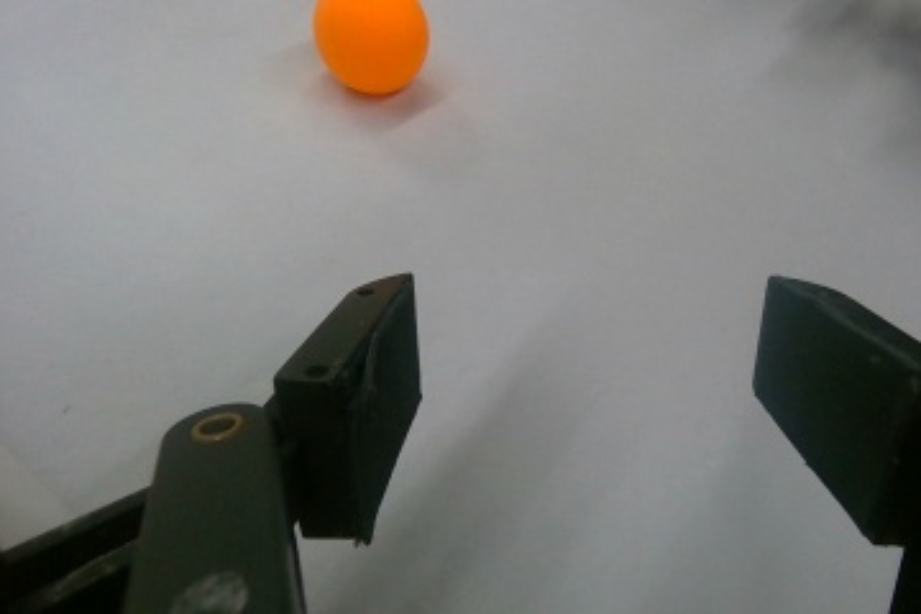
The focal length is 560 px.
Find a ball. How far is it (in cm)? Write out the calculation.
Location: (372, 44)
Endpoints: (318, 48), (428, 48)
Size in pixels = 428 - 318 = 110 px
True size ≈ 3.8 cm
Depth = focal length * true size / size in pixels = 560 * 3.8 / 110 = 19.3 cm
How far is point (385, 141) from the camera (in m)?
0.20
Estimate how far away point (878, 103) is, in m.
0.28
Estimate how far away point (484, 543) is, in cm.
13.1
